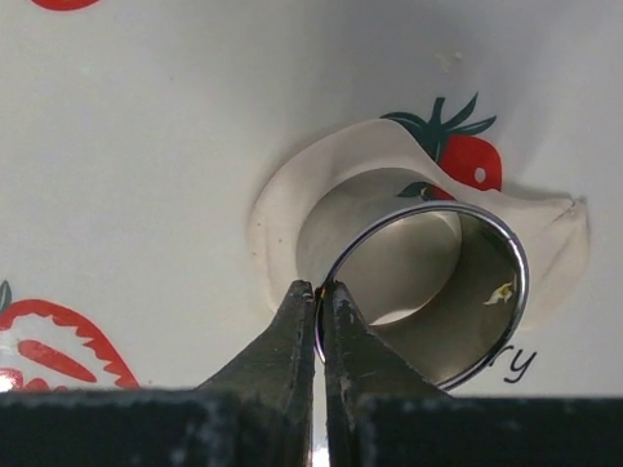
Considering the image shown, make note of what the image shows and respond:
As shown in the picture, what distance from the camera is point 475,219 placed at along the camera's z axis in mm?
161

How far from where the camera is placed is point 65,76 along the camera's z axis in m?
0.144

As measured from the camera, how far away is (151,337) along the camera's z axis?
0.179 meters

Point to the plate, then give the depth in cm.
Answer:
(94, 114), 14.9 cm

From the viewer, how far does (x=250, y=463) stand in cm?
3.7

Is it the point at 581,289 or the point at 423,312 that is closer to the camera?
the point at 423,312

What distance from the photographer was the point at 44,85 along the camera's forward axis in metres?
0.144

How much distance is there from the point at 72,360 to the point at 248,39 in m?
0.113

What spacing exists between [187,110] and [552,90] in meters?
0.112

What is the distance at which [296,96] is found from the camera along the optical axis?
0.517 ft

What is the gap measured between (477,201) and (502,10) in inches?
2.27

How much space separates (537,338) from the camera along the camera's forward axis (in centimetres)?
21.1

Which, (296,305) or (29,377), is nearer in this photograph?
(296,305)

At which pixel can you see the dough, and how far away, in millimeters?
(283, 207), 167 millimeters

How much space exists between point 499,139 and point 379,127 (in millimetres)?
41

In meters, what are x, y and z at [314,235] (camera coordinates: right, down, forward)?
(0.001, 0.001, 0.164)

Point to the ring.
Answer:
[489,284]

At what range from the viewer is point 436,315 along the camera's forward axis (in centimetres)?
18.0

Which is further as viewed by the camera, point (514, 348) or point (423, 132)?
point (514, 348)

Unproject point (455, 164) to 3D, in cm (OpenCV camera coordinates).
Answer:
(4.6, -2.2, 17.6)
